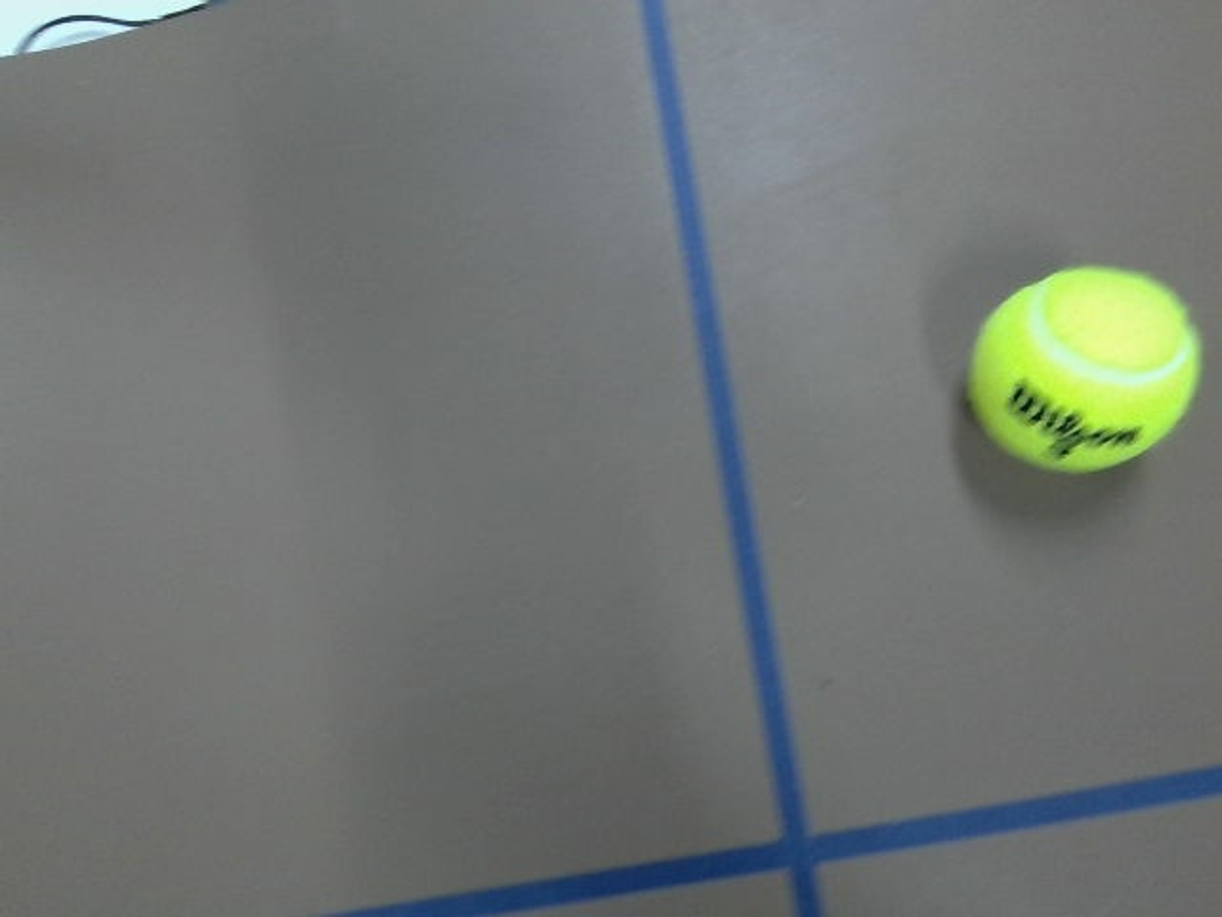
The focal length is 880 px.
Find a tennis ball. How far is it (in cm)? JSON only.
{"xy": [1089, 358], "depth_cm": 28.3}
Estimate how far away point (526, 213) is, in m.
0.376
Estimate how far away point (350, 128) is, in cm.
39.0
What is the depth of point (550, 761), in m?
0.344
